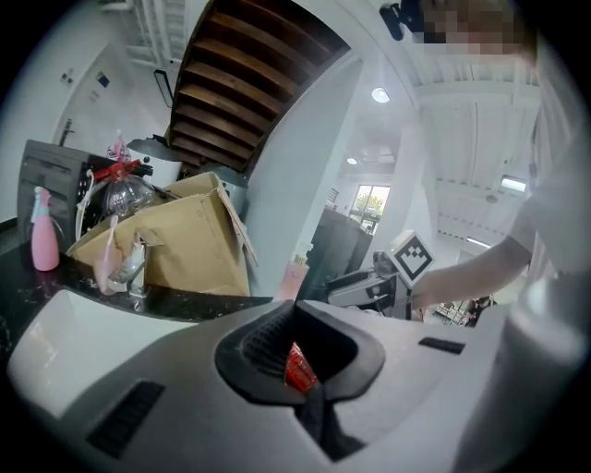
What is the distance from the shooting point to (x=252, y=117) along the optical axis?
135.6 centimetres

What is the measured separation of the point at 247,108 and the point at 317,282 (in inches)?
80.10

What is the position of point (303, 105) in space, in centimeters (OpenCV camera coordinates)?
(9.7, -157.5, 135.3)

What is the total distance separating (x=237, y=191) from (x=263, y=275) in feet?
2.759

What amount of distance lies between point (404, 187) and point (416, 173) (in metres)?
0.200

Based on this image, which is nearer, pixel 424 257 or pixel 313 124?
pixel 424 257

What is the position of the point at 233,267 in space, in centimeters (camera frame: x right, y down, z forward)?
(-18.9, 10.3, 39.4)

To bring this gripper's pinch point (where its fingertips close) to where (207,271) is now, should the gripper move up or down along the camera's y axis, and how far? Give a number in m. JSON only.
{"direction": "down", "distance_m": 0.056}

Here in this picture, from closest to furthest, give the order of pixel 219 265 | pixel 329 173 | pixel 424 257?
1. pixel 424 257
2. pixel 219 265
3. pixel 329 173

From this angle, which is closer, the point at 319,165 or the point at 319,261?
the point at 319,165

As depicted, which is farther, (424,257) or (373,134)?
(373,134)

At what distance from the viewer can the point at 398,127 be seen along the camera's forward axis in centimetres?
122.0

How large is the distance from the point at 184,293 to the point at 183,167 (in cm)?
234.4

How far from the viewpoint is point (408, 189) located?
3.499ft

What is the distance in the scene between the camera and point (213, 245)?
0.333 m

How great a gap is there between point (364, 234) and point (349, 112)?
98.9cm

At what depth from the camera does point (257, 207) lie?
1.516 meters

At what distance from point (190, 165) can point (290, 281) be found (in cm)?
245.6

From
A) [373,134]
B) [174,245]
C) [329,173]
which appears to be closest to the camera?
[174,245]

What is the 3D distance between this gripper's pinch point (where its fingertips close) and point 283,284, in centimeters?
33.6

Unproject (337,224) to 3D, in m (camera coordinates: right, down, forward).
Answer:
(0.308, -0.069, 0.993)

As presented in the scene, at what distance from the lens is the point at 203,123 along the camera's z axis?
4.227ft

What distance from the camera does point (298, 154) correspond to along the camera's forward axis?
1060 millimetres

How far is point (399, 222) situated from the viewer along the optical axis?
1.093 meters

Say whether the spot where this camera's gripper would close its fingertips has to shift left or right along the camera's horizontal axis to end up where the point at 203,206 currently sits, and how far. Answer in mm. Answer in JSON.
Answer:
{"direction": "left", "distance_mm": 218}

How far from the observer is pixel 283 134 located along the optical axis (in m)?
1.589

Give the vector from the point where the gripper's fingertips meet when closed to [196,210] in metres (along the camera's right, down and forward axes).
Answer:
(-0.237, -0.107, 0.169)
